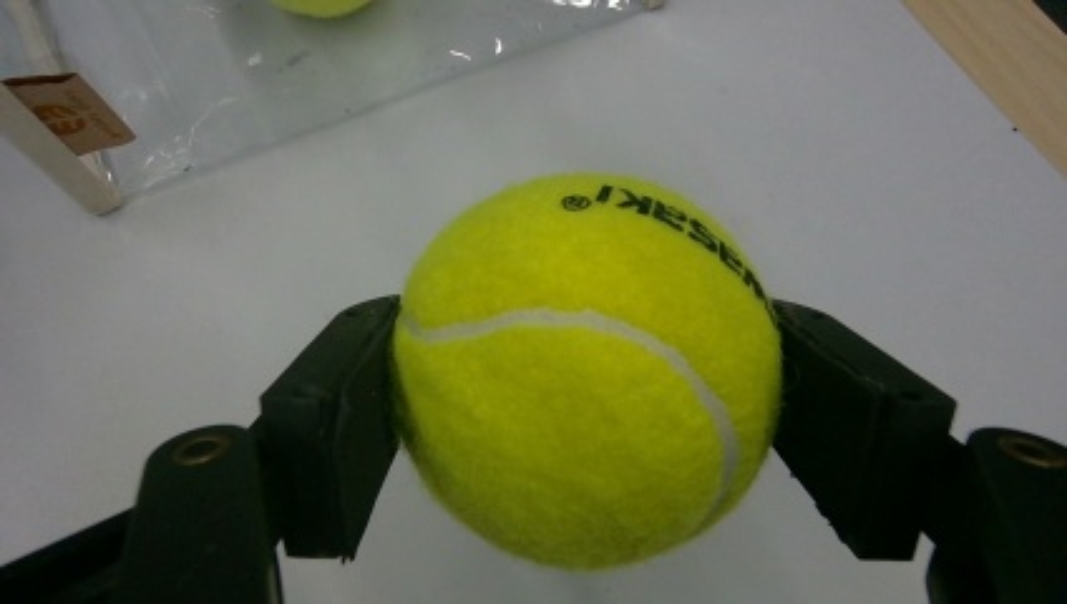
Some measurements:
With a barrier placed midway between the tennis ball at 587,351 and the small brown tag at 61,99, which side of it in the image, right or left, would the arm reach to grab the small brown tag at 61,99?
left

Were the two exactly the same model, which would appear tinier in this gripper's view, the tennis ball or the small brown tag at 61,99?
the small brown tag

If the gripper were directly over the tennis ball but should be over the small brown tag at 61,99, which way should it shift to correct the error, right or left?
left

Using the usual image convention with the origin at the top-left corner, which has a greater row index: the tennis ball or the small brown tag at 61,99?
the tennis ball

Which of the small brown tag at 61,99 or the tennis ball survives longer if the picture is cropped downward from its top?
the tennis ball

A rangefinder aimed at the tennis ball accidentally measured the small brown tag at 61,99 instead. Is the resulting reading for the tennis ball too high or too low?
too high

